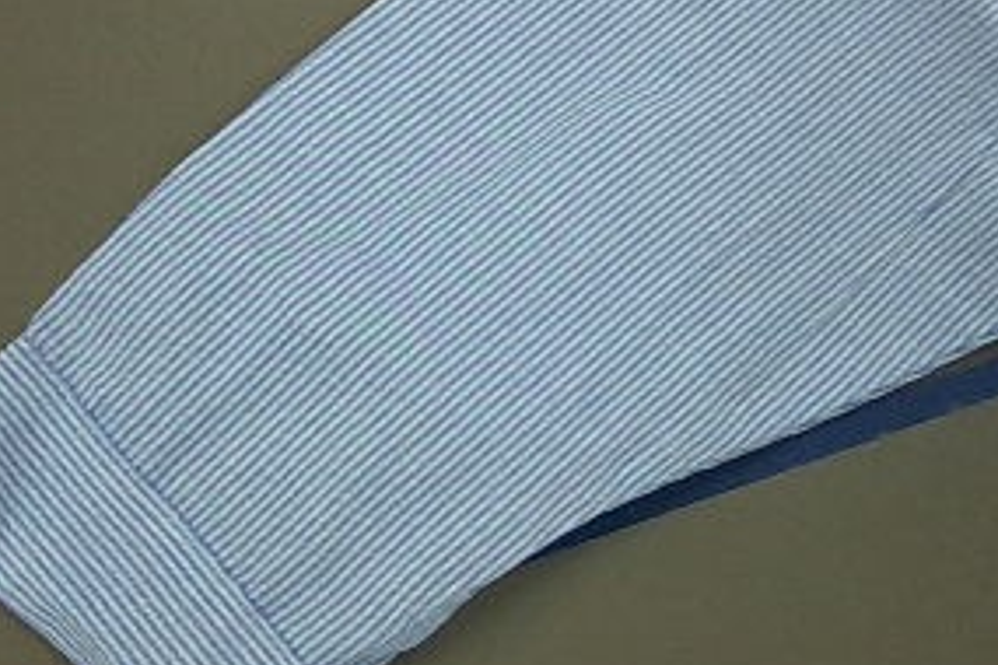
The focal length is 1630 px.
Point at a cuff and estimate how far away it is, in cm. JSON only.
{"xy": [15, 481], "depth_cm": 38.0}
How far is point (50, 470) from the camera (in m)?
0.382
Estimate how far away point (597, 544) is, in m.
0.405
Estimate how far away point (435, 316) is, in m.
0.396
